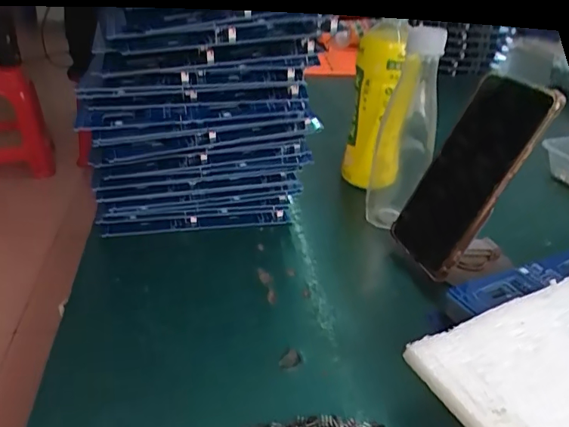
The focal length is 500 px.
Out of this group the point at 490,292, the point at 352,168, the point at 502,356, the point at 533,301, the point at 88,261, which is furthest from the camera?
the point at 352,168

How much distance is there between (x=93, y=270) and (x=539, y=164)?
0.53 metres

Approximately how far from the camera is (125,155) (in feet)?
1.37

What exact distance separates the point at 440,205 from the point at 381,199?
0.10m

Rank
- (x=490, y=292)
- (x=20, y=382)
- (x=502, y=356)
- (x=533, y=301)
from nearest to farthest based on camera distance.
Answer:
(x=502, y=356) < (x=533, y=301) < (x=490, y=292) < (x=20, y=382)

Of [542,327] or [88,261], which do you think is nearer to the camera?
[542,327]

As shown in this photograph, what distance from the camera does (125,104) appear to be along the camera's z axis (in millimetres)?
434

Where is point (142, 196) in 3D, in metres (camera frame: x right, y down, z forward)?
(-0.137, -0.017, 0.467)

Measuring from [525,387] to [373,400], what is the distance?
0.332ft

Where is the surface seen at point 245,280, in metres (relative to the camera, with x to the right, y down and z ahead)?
(-0.033, 0.057, 0.423)

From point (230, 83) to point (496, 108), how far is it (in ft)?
0.94

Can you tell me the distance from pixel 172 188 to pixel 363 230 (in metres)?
0.21

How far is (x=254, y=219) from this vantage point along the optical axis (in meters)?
0.52

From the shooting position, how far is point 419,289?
17.80 inches

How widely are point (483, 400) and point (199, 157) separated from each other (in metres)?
0.29

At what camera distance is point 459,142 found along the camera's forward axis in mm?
543

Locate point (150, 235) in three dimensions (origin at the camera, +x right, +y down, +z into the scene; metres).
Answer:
(-0.135, 0.022, 0.493)

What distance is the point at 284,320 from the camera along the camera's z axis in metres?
0.39

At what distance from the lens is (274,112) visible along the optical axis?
42.3 centimetres

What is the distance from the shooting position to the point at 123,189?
17.87 inches

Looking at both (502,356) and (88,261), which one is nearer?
(502,356)

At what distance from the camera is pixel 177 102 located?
41.9cm

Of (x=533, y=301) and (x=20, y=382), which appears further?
(x=20, y=382)
